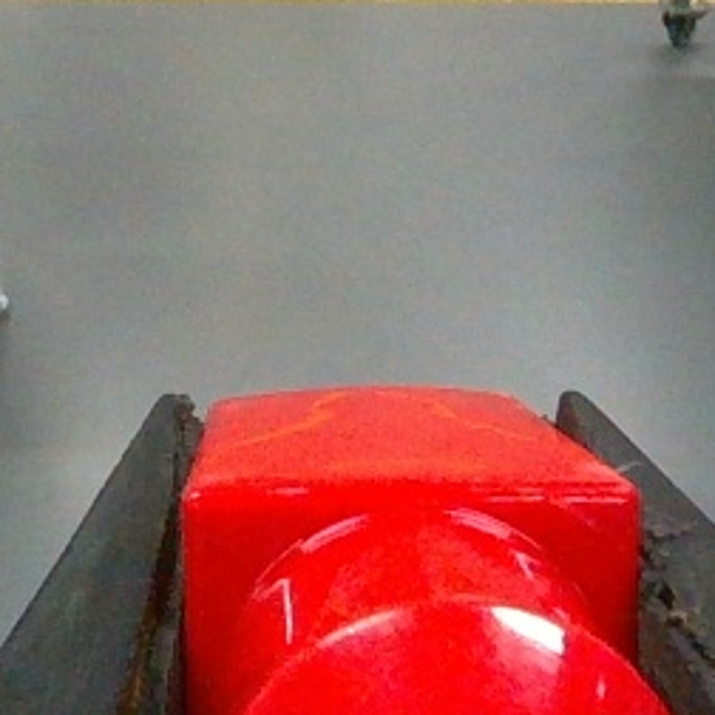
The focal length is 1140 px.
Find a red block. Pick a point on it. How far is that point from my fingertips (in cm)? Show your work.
Where the fingertips would meet: at (369, 455), depth ≈ 10.1 cm
Red block: at (412, 560), depth ≈ 7.2 cm
Forward = object depth - fingertip depth = 7.2 - 10.1 = -2.9 cm
Right of the fingertips ≈ 0.0 cm
Down from the fingertips ≈ 0.0 cm
Distance = √(forward² + right² + down²) = √((-2.9)² + 0.0² + 0.0²) = 2.9 cm
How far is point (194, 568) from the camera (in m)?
0.079
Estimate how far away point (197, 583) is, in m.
0.079
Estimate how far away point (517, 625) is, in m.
0.067
